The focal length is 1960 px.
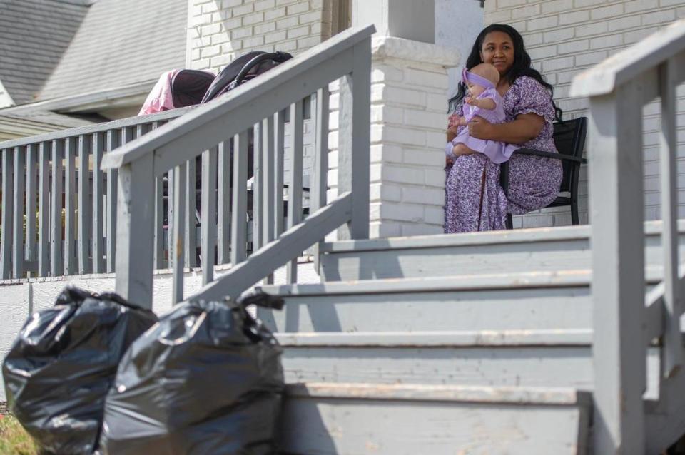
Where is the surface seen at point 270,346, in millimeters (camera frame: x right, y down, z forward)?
(-221, 362, 5976)

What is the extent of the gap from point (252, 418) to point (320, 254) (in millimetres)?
2458

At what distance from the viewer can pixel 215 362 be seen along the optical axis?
5748mm

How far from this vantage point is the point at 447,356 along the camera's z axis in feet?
20.7

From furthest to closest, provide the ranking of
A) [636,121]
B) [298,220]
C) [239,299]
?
1. [298,220]
2. [239,299]
3. [636,121]

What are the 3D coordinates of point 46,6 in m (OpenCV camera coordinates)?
(-4.93, -3.68, 32.65)

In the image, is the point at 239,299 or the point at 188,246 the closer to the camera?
the point at 239,299

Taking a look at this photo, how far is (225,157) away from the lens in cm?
814

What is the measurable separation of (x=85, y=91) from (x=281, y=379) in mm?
22180

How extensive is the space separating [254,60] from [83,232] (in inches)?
56.9

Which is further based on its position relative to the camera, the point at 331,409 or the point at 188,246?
the point at 188,246

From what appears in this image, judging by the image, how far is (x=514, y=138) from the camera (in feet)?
33.3

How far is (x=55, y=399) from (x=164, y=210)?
195 inches

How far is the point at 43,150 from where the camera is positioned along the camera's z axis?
11.0 metres

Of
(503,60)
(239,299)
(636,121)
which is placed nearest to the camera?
(636,121)

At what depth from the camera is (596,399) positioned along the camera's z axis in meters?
5.26

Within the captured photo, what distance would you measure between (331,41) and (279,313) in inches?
53.0

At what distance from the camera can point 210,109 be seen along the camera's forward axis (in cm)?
758

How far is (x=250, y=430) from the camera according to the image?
5821mm

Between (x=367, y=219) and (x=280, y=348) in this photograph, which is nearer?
(x=280, y=348)

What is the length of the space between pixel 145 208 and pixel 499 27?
4.23 m

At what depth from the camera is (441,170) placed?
924cm

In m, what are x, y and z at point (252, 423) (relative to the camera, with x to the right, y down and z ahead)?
(-0.27, 0.59, 5.84)
